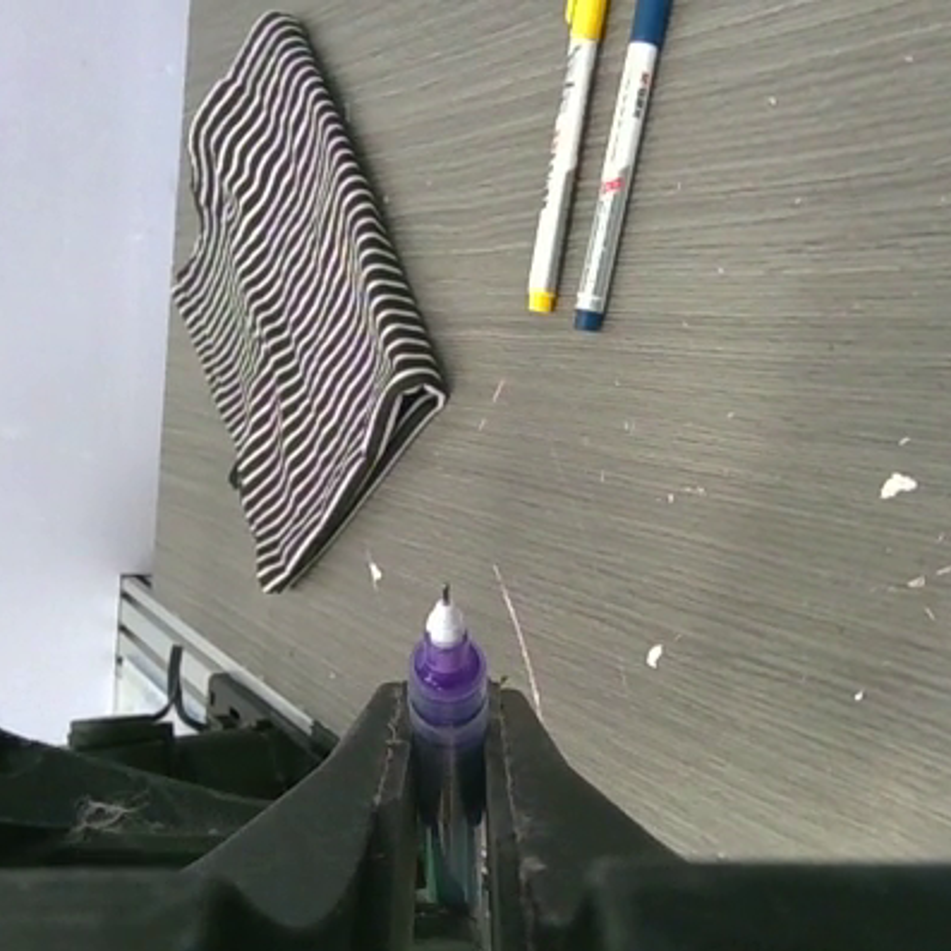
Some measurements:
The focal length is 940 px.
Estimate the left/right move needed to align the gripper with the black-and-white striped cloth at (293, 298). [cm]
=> Probably 9.2 centimetres to the left.
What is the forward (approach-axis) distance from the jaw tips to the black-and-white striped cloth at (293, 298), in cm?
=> Around 38.4 centimetres to go.
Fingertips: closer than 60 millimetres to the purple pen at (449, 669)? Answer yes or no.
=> Yes.
